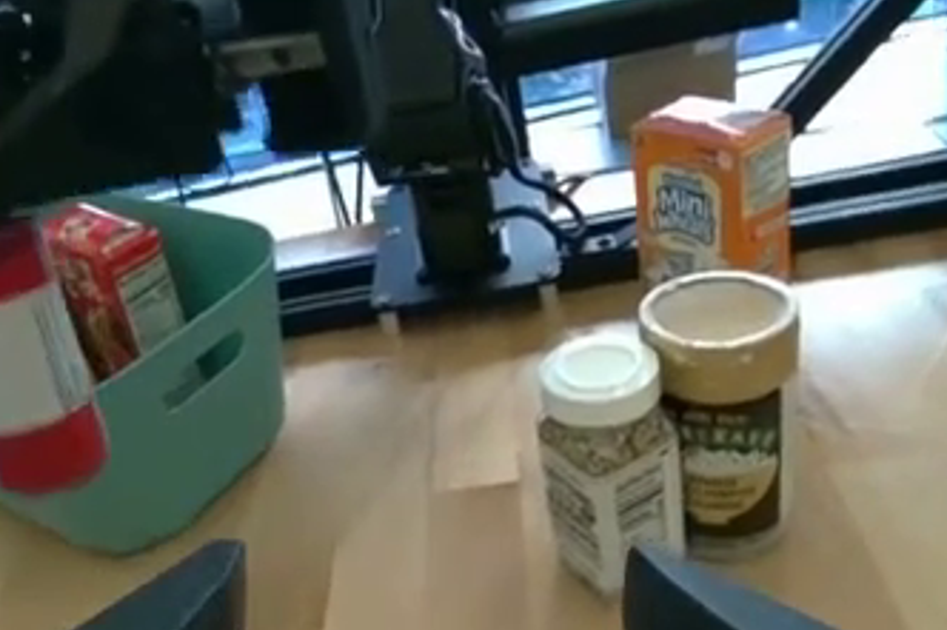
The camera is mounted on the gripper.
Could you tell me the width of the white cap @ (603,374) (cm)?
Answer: About 4.4 cm.
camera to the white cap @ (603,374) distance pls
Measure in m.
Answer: About 0.346 m.
